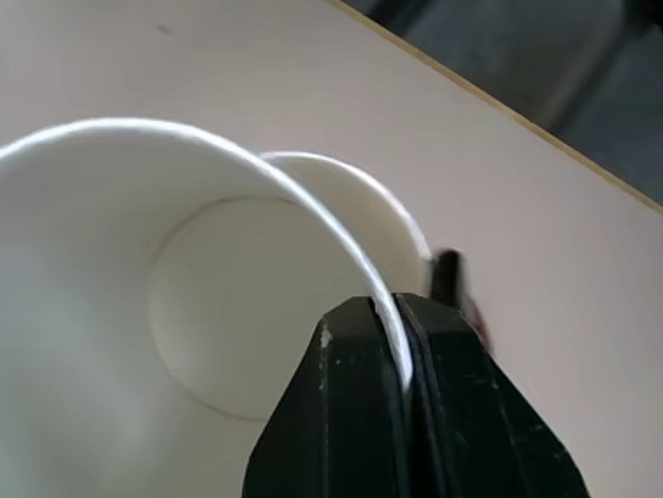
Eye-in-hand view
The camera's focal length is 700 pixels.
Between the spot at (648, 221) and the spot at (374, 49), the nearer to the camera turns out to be the spot at (648, 221).
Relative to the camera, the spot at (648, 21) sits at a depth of 0.413 m.
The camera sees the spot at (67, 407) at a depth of 0.133 m.
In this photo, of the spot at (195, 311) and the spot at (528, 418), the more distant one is the spot at (195, 311).
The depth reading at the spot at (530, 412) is 0.069 m.
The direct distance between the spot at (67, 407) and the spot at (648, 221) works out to 0.217 m.
